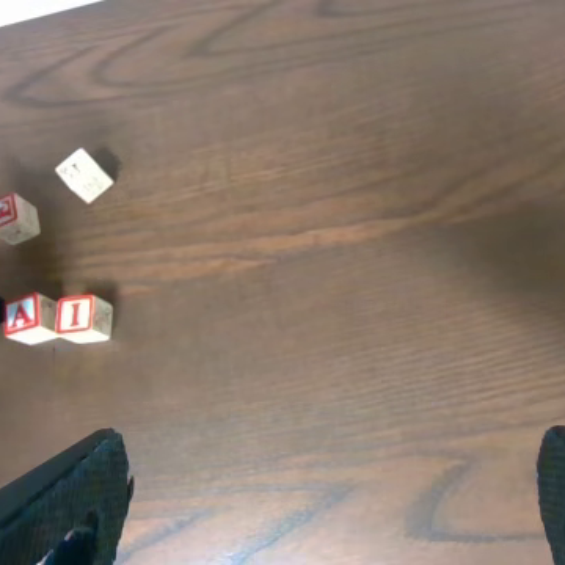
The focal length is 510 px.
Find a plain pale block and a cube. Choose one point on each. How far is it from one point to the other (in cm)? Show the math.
Plain pale block: at (82, 173), depth ~ 44.1 cm
Cube: at (11, 214), depth ~ 43.5 cm
Difference in the image plane ~ 6.9 cm
Depth difference = 44.1 - 43.5 = 0.6 cm
Distance = sqrt(difference in the image plane**2 + depth difference**2) = sqrt(6.9**2 + 0.6**2) = 6.9 cm
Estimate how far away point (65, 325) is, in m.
0.39
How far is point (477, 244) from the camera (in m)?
0.40
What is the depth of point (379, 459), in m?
0.36
